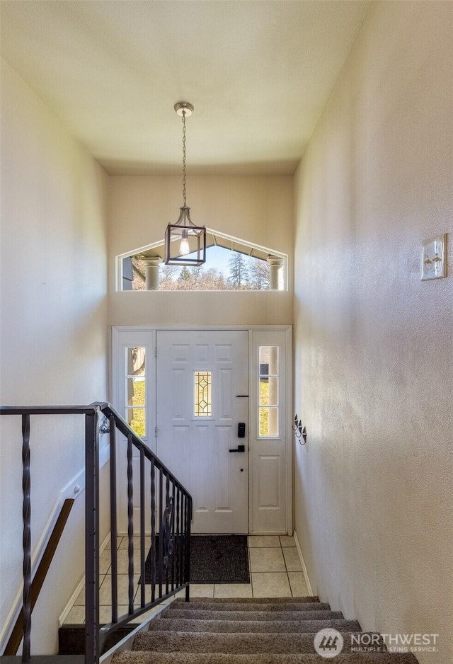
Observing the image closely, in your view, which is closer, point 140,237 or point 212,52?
point 212,52

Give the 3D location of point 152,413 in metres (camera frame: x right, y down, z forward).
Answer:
(-0.79, 0.87, 3.67)

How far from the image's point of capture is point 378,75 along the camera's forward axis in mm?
1518

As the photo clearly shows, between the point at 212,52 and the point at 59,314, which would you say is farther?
the point at 59,314

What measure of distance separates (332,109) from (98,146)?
1.96m

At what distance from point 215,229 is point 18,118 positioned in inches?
76.8

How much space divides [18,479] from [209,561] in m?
2.17

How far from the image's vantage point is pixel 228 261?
12.3 ft

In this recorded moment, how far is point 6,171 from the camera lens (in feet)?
6.45

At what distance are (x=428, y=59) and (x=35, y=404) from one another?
2.56m

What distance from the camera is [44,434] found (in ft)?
7.59

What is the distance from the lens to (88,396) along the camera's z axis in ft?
10.2

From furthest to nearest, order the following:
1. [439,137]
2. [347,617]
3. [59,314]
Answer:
[59,314], [347,617], [439,137]

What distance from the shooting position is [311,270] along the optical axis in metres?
2.82

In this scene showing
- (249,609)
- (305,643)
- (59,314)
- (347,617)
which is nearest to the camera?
(305,643)

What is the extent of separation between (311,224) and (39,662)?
9.51ft

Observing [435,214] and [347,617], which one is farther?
[347,617]

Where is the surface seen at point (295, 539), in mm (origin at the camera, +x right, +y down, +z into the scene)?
(706, 2118, 3527)

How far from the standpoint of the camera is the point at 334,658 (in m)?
1.16

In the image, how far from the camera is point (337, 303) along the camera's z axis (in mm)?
2107

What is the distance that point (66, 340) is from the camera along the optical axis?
8.80 ft

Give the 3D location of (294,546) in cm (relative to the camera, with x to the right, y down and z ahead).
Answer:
(69, 215, 346)

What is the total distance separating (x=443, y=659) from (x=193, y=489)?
2.94 metres
